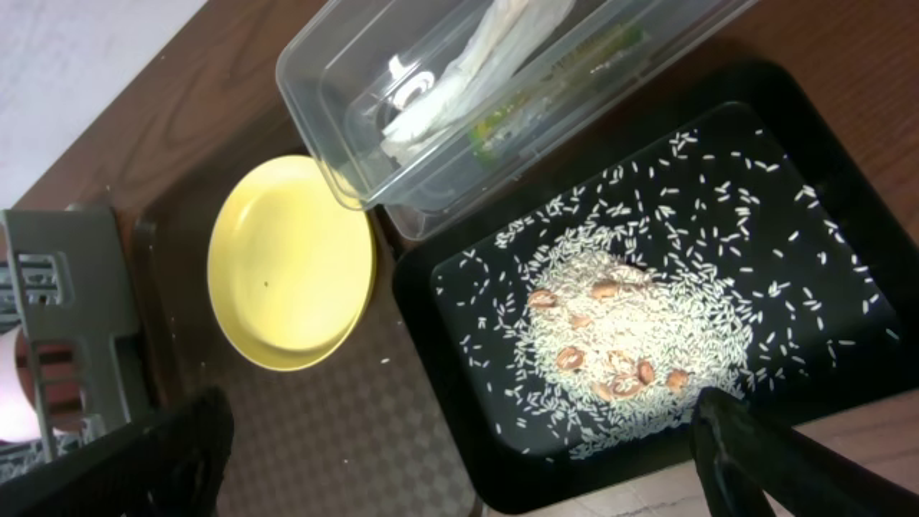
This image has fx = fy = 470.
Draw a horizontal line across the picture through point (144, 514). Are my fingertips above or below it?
In the picture, the fingertips are above point (144, 514).
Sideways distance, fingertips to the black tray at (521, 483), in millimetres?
45 millimetres right, more or less.
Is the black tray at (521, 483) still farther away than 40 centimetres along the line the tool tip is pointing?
no
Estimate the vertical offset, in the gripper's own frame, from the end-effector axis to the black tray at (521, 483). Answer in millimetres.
You'd move 203 millimetres down.
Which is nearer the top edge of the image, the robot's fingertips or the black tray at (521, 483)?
The robot's fingertips are closer to the top edge than the black tray at (521, 483).
